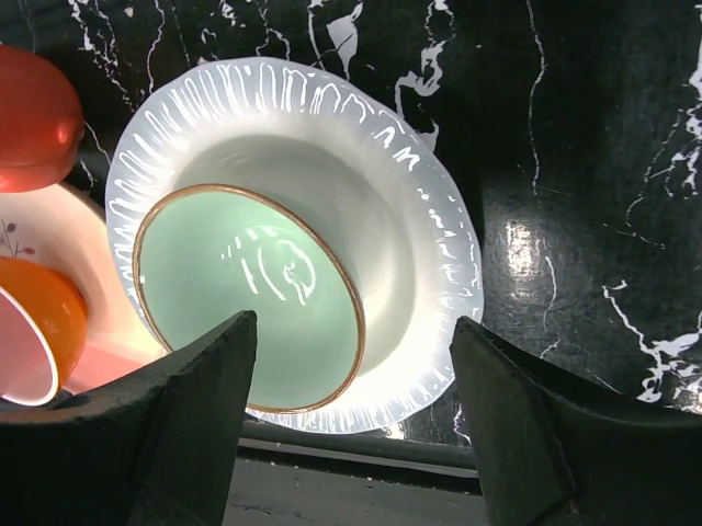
* **the white plate at 271,126 lateral offset from the jaws:** left 0.035 m
* **the orange mug at 42,306 lateral displacement from the jaws:** left 0.203 m
* **the white plate at 271,126 axial distance ahead of gripper:** 0.087 m
